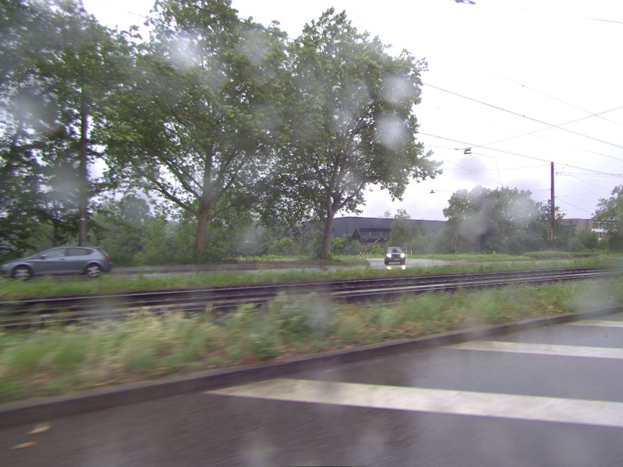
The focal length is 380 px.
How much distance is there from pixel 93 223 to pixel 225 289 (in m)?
21.2

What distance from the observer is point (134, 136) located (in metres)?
19.8

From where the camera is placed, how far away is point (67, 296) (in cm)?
953

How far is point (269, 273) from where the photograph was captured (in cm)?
1319

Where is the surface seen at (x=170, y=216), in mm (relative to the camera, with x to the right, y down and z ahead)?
(-12402, -1439, 34488)

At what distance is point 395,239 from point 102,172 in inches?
2200

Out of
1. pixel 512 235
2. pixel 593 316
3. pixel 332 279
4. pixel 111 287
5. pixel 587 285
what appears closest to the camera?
pixel 593 316

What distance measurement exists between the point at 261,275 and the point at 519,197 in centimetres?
6470

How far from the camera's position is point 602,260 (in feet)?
81.0

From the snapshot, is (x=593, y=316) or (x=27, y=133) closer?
(x=593, y=316)

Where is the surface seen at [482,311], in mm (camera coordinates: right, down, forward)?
(2828, 1245, 6206)

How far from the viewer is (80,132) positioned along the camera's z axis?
2461cm

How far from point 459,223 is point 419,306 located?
61.0 m

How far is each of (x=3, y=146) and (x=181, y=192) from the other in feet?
41.2

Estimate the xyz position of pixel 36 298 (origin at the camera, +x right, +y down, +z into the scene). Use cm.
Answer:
(-664, 151, 958)

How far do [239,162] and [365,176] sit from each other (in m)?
10.3

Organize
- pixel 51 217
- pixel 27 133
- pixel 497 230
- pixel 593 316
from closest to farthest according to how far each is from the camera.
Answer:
1. pixel 593 316
2. pixel 27 133
3. pixel 51 217
4. pixel 497 230

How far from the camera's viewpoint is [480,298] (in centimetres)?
665

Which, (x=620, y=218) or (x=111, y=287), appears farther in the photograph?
(x=620, y=218)

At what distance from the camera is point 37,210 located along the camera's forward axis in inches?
1058

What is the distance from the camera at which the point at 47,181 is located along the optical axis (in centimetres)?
2305

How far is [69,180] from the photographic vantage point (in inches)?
935

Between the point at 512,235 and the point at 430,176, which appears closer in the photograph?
the point at 430,176
